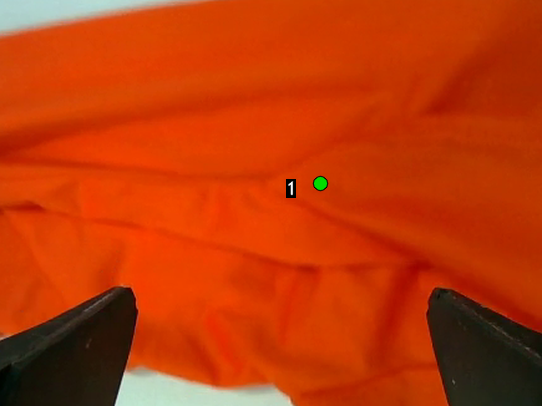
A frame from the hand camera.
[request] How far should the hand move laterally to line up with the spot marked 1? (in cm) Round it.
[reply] 2 right
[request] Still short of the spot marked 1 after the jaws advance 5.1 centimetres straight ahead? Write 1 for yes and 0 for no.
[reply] 1
